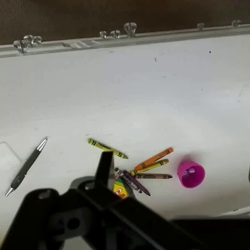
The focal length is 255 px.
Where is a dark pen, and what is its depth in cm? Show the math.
Pixel: (28, 166)
Edge pixels: (7, 196), (46, 136)
Size in pixels = sqrt((46 - 7)^2 + (196 - 136)^2) = 72 px
Actual size: about 14.0 cm
Depth = focal length * actual size / size in pixels = 255 * 14.0 / 72 = 49.6 cm
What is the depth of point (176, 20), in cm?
120.5
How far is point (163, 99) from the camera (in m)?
0.509
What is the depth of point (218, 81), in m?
0.529
